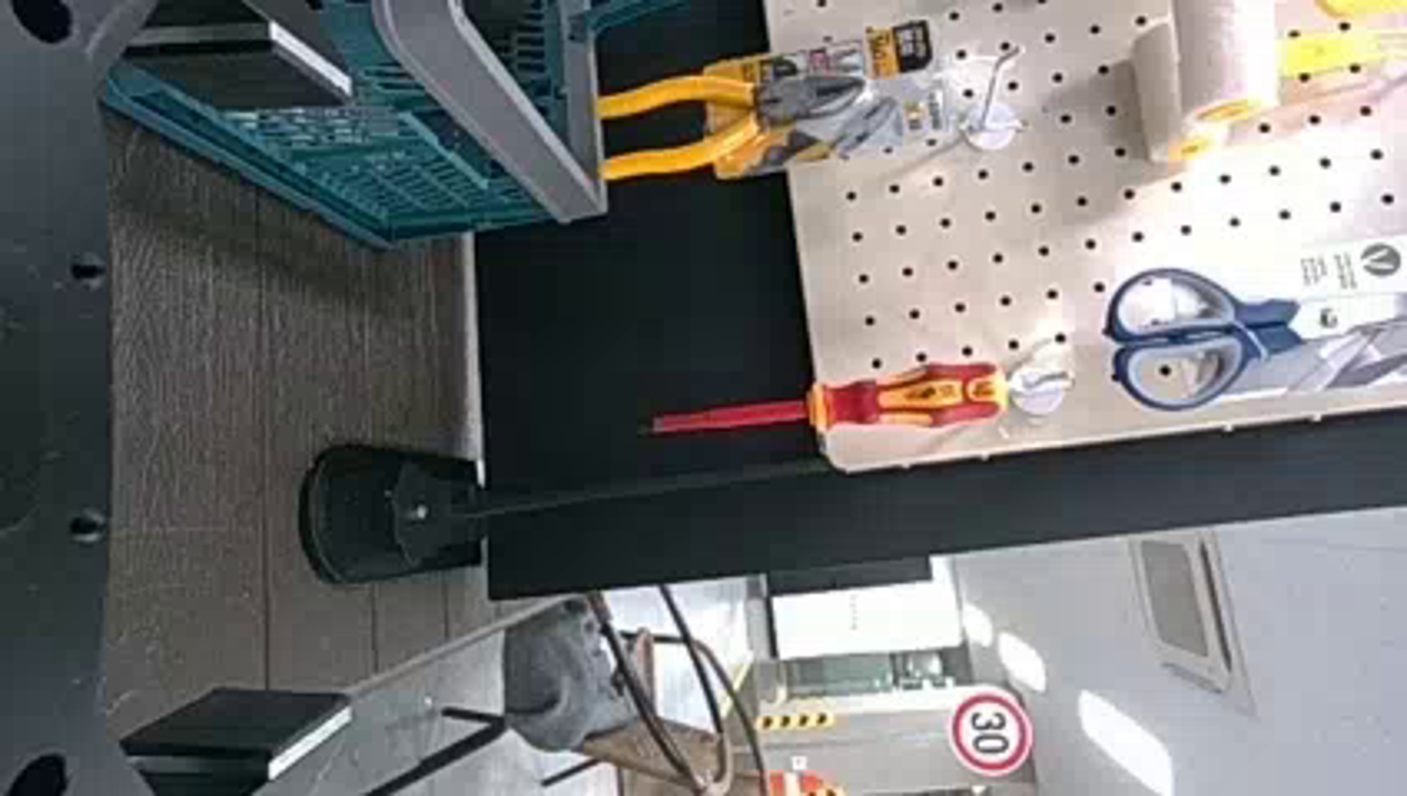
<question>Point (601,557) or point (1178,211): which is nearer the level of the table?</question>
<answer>Point (601,557)</answer>
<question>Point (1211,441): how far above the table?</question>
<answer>20.3 inches</answer>
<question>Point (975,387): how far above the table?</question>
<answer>13.7 inches</answer>
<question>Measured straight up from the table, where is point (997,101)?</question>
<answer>16.3 inches</answer>
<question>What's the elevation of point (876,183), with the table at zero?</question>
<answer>12.9 inches</answer>
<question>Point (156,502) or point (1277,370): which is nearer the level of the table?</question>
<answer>Point (156,502)</answer>
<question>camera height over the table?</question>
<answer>10.6 inches</answer>
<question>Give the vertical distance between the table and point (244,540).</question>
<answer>0.0 inches</answer>
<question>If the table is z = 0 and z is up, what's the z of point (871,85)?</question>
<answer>12.7 inches</answer>
